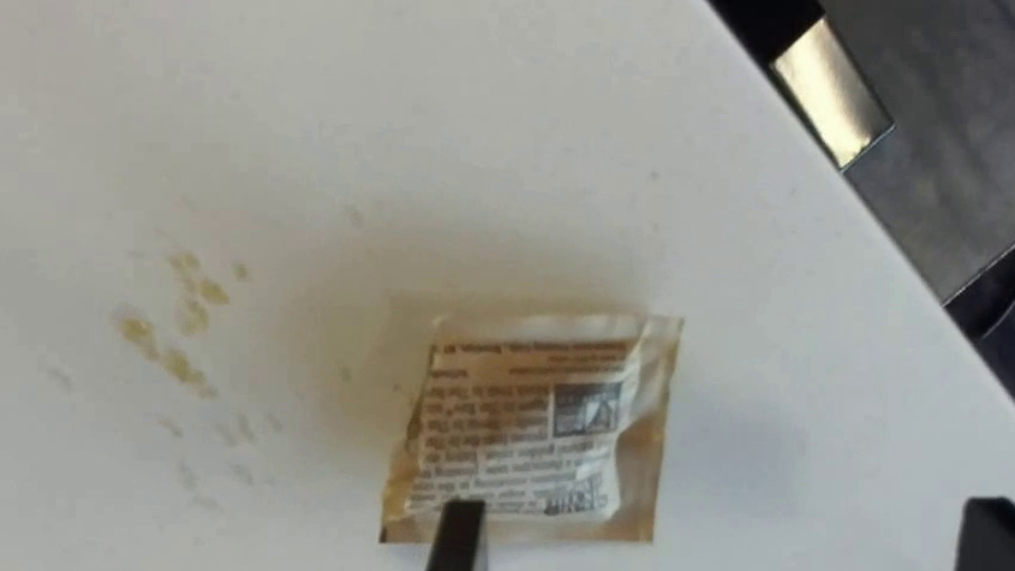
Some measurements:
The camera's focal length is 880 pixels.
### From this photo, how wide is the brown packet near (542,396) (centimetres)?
5.0 cm

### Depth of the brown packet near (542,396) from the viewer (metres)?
0.163 m

